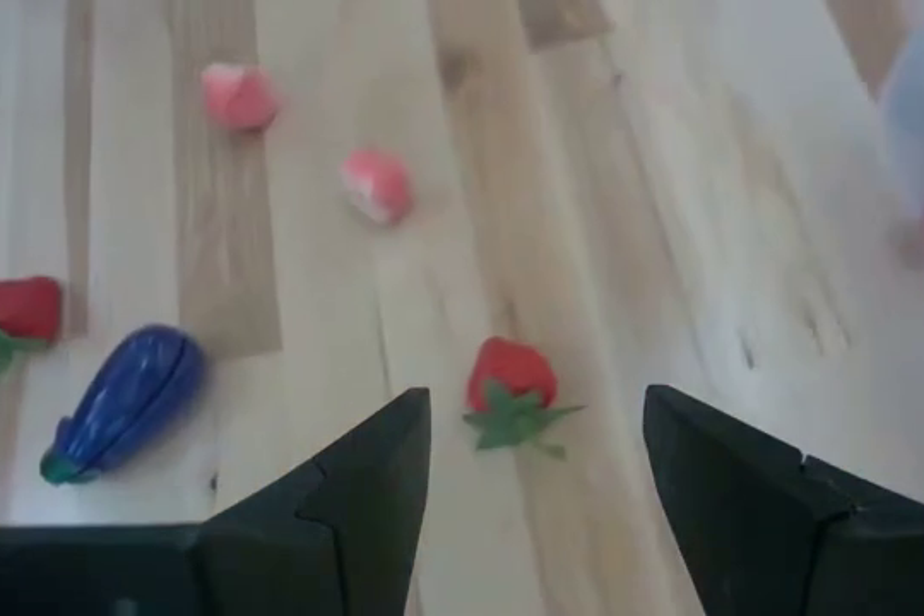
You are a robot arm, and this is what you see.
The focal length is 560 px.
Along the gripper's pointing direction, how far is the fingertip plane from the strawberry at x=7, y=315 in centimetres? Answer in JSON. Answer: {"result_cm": 11.6}
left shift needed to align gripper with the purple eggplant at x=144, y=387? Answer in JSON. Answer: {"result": true}
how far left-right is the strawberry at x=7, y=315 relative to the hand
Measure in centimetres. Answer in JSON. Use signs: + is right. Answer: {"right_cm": -20.8}
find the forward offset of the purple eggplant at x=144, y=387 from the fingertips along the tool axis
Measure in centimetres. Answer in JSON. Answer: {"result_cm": 9.0}
